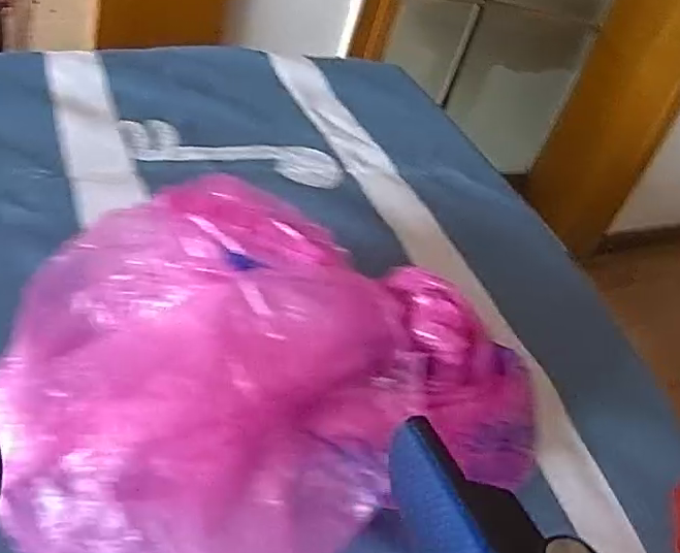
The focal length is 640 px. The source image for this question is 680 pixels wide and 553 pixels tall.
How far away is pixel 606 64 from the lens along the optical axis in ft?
4.98

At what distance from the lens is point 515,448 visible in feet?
0.56

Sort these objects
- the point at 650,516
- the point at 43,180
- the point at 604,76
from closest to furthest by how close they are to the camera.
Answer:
the point at 650,516
the point at 43,180
the point at 604,76

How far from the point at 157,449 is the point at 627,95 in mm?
1641

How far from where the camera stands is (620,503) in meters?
0.21

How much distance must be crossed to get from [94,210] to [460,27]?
4.189 feet

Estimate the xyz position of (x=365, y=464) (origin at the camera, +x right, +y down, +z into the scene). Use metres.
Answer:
(0.008, 0.046, 0.152)

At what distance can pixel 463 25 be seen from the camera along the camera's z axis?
1328 millimetres

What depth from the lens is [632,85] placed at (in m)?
1.46

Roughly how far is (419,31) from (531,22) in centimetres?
33.3

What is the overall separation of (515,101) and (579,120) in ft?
0.67

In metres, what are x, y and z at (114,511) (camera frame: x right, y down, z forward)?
(-0.048, 0.053, 0.127)

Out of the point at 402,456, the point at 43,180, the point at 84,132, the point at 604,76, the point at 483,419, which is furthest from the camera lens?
the point at 604,76

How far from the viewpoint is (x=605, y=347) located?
10.82 inches

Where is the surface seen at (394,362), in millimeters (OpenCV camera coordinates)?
(15, 23, 167)

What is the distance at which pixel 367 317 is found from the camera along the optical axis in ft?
0.55

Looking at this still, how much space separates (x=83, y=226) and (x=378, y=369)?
128 millimetres

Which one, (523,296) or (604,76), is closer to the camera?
(523,296)

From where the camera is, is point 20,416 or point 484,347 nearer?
point 20,416

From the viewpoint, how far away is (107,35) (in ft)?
2.23

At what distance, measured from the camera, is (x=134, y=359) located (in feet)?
0.47

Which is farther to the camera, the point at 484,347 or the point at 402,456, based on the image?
the point at 484,347
